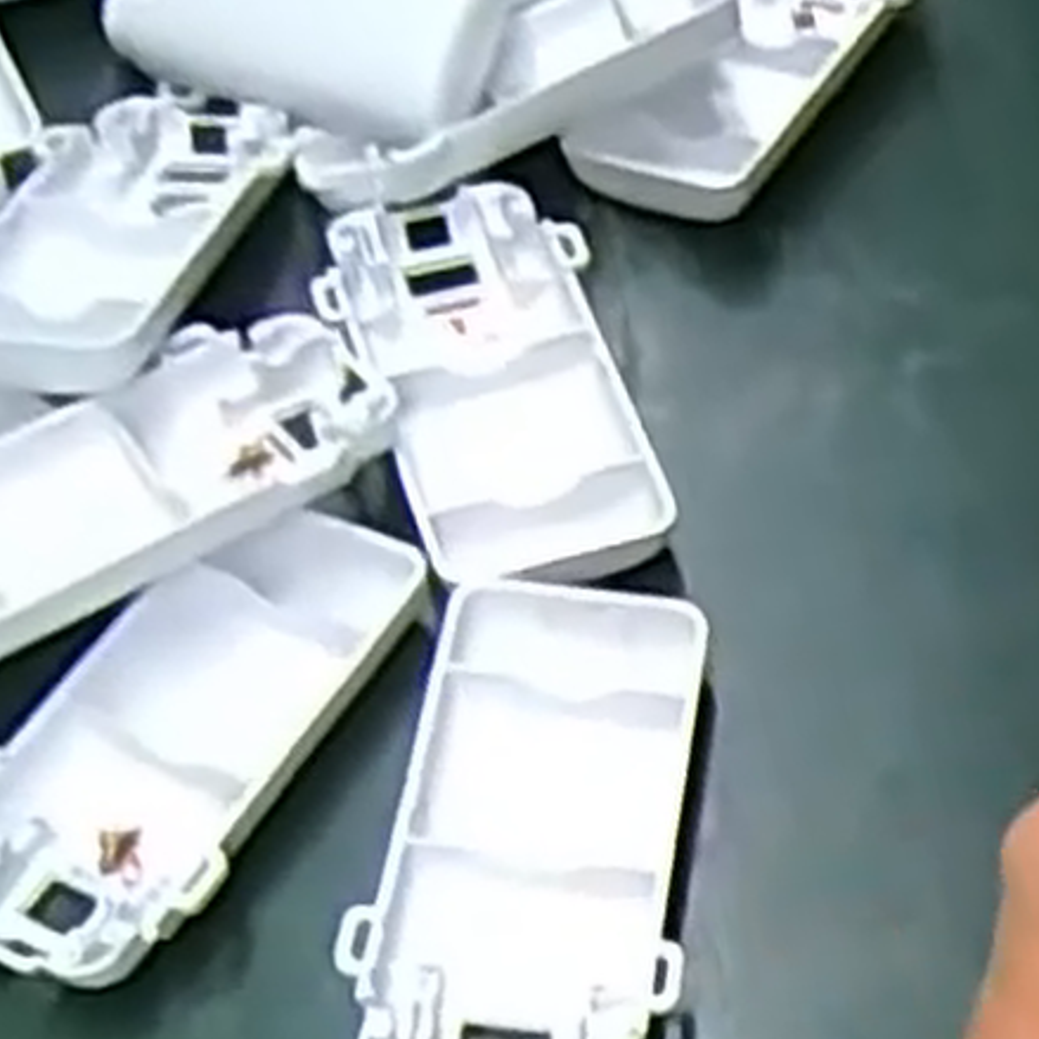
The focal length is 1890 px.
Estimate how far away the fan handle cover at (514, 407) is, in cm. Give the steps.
Edge pixels: (451, 194), (584, 582)
True size ≈ 7.8 cm
Apparent size = √((584 − 451)² + (582 − 194)²) = 410 px
Depth = focal length × true size / apparent size = 1890 × 7.8 / 410 = 36.0 cm
